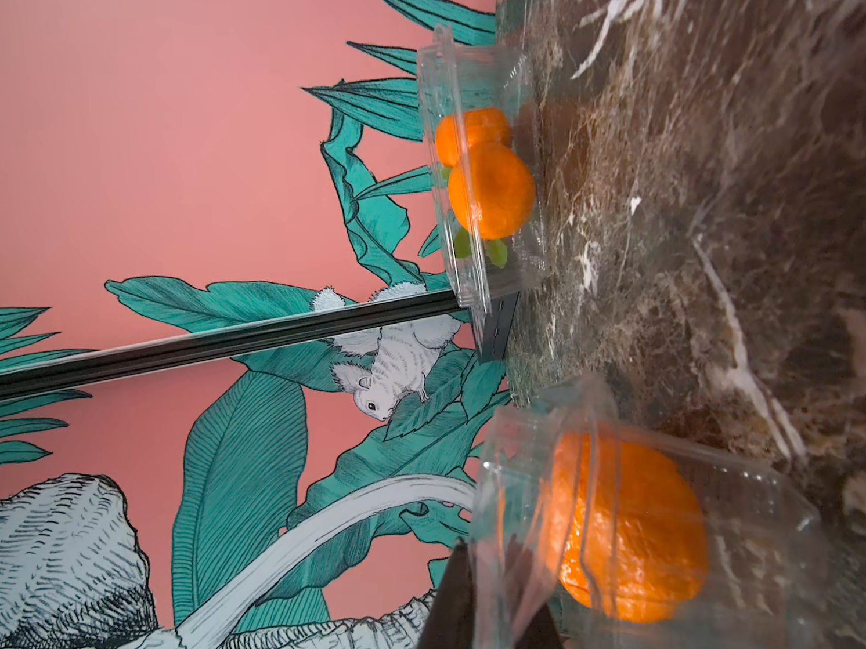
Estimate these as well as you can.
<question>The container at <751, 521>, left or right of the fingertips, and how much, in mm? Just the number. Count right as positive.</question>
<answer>87</answer>
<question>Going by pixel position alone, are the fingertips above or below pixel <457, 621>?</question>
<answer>Above</answer>
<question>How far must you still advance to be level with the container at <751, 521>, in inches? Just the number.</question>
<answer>1.1</answer>
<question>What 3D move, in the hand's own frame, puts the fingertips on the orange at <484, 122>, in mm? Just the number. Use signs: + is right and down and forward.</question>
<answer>(-3, -93, 258)</answer>
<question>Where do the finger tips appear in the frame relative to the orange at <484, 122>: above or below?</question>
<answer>Below</answer>
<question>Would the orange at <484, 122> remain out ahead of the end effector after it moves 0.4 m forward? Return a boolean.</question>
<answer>False</answer>
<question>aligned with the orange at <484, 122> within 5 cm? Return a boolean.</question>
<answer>False</answer>
